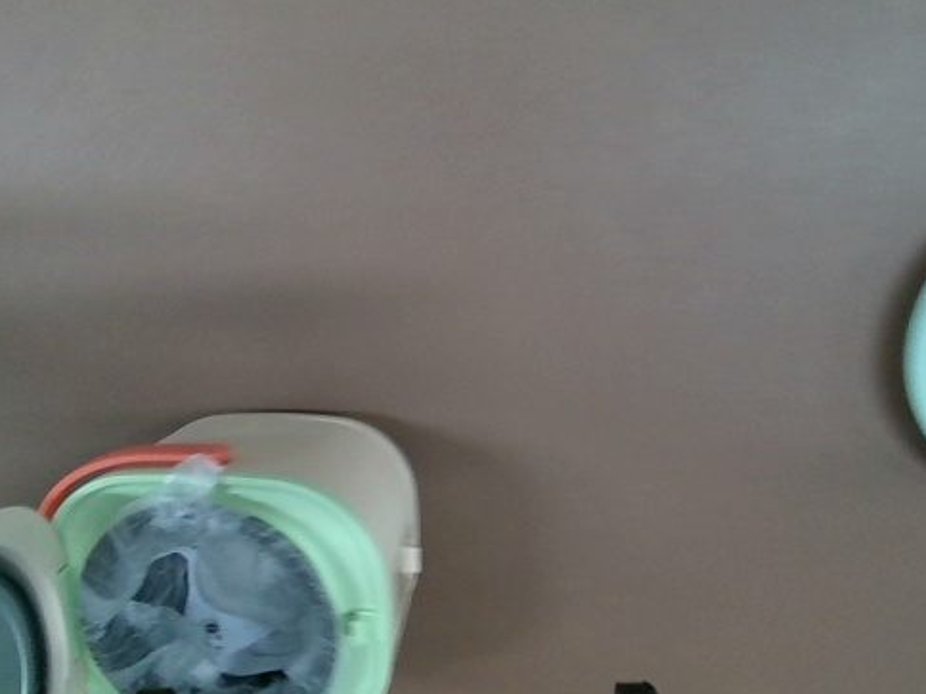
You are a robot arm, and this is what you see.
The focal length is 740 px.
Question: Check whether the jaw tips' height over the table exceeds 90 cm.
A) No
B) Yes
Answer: A) No

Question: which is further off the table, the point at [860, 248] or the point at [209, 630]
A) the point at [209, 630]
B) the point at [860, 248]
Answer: A) the point at [209, 630]

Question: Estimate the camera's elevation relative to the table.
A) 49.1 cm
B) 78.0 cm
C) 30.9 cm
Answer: A) 49.1 cm

